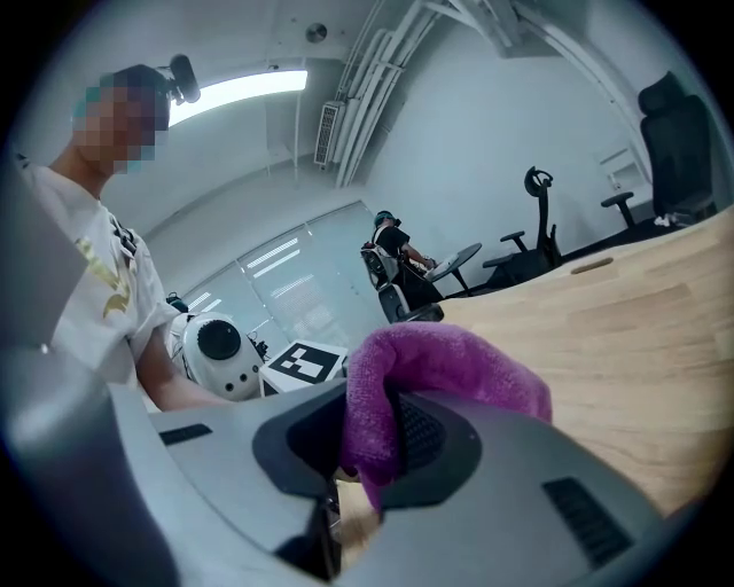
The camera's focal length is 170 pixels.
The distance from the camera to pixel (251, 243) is 207.8 cm.
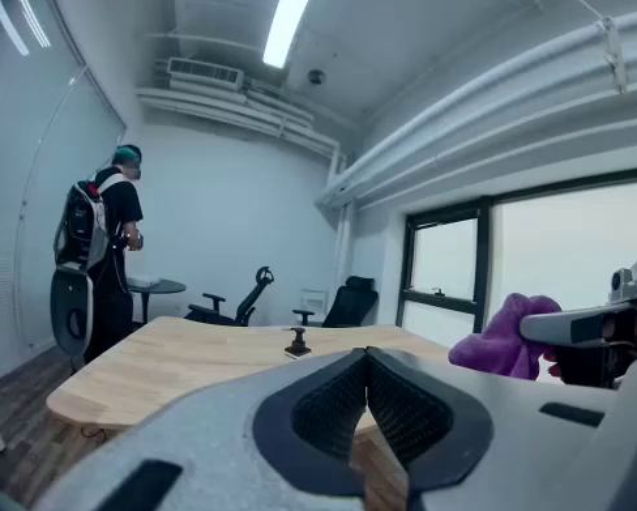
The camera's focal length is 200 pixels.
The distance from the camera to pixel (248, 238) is 248.4 cm.
